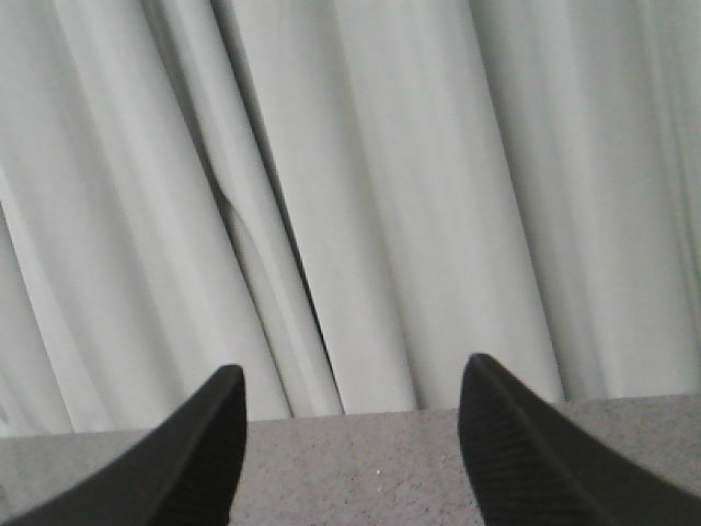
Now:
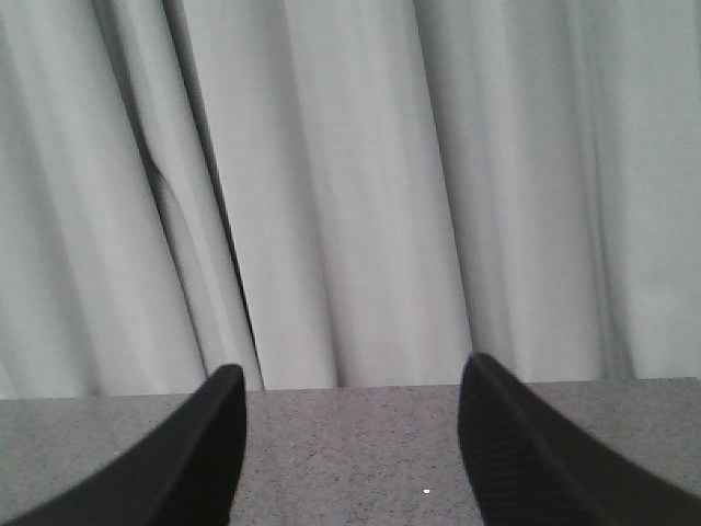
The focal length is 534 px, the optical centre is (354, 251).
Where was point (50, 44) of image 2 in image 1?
[121, 93]
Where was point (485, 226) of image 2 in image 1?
[561, 234]
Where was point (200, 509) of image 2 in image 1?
on the gripper
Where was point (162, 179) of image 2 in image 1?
[231, 208]
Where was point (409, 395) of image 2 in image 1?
hidden
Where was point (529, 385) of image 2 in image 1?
[622, 399]
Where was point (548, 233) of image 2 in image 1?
[631, 238]
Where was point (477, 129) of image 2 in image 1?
[544, 135]
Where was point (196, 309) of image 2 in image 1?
[272, 334]
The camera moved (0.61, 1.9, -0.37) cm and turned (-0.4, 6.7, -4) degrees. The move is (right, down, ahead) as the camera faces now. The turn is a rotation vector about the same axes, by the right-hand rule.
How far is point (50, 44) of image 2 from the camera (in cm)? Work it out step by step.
In image 1: (121, 93)
Lens distortion: small
With the camera's turn undone = (121, 93) rotated by (0.4, -6.7, 4) degrees = (55, 60)
Disparity in y = 60 - 44 = 16 px
Pixels from centre = 60 - 251 = -191 px
Depth = (focal length * move down - pixels from centre * move ahead) / disparity = (534 * 1.9 - (-191) * (-0.37)) / 16 = (1014.6 - 70.67) / 16 = 943.93 / 16 = 59.0 cm
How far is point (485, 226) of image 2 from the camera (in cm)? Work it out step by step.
In image 1: (561, 234)
Lens distortion: small
With the camera's turn undone = (561, 234) rotated by (0.4, -6.7, 4) degrees = (493, 243)
Disparity in y = 243 - 226 = 17 px
Pixels from centre = 243 - 251 = -8 px
Depth = (focal length * move down - pixels from centre * move ahead) / disparity = (534 * 1.9 - (-8) * (-0.37)) / 17 = (1014.6 - 2.96) / 17 = 1011.64 / 17 = 59.5 cm
